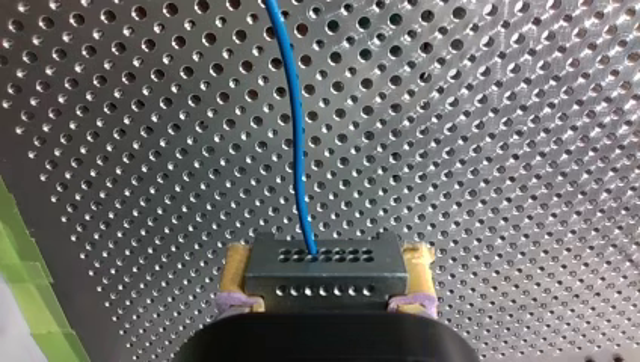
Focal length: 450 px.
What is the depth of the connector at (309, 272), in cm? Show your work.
Physical size ≈ 3.9 cm
Edges: (245, 272), (406, 272)
Size in the image = 406 - 245 = 161 px
Distance = focal length × physical size / size in the image = 450 × 3.9 / 161 = 10.9 cm
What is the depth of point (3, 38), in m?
0.293
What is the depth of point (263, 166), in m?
0.354
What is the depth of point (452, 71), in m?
0.315
